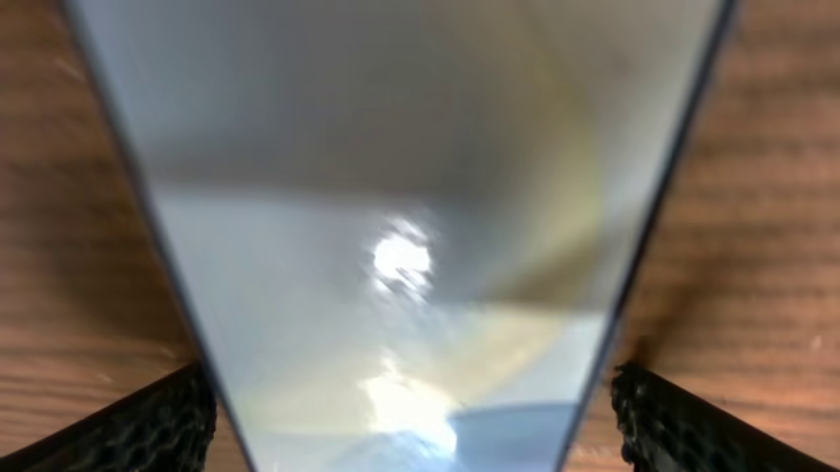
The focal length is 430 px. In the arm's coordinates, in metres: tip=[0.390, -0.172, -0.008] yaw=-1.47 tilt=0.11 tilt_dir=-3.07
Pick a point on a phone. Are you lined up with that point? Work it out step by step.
Phone: at (400, 155)
Spot straight below the gripper: (416, 388)
Error right in the image: about -0.002 m
Error up in the image: about 0.056 m
Image right, in the arm's axes = (cos(yaw), sin(yaw)) = (cos(-1.47), sin(-1.47)) = (0.101, -0.995)
Image up, in the arm's axes = (-sin(yaw), cos(yaw)) = (0.995, 0.101)
Move = error right * image right + error up * image up = -0.002 * (0.101, -0.995) + 0.056 * (0.995, 0.101) = (0.056, 0.008) m
Target = tip + move = (0.390, -0.172) + (0.056, 0.008) = (0.446, -0.164) m
Distance to move = sqrt(0.056^2 + 0.008^2) = 0.057 m
Lined up (within 0.02 m)? 0.057 >= 0.02, so no
